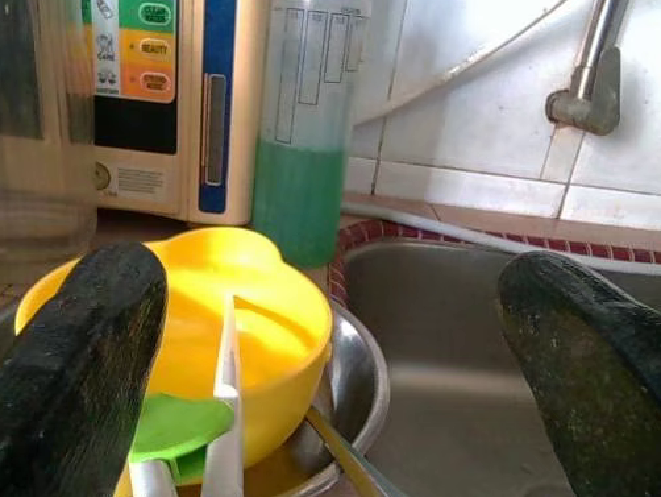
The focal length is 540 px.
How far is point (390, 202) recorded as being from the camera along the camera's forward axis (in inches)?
19.92

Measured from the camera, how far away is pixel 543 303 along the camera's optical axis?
0.09 metres

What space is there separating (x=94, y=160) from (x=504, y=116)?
0.36 meters

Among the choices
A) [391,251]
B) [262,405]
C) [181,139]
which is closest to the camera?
[262,405]

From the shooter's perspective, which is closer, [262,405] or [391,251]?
[262,405]

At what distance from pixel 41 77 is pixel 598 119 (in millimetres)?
405

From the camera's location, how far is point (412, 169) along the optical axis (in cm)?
51.3

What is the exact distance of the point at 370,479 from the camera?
14.5 centimetres

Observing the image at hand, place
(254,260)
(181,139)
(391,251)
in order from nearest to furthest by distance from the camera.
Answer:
(254,260) < (181,139) < (391,251)

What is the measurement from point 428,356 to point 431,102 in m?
0.23

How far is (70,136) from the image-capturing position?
310 mm

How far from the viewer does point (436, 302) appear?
469mm

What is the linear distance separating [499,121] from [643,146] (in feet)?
0.46

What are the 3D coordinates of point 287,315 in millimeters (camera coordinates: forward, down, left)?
(219, 28, 18)

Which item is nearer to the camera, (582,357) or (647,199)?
(582,357)

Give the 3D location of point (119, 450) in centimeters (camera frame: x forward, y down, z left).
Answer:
(7.9, 3.1, 3.2)

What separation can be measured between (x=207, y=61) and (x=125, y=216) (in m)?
0.12

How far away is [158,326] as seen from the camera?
0.303 ft

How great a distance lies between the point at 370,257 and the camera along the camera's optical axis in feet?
1.44

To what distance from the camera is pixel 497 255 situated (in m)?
0.46

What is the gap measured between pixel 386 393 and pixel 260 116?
0.636 feet

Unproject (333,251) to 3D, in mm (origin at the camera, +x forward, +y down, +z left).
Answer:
(369, 2, -2)
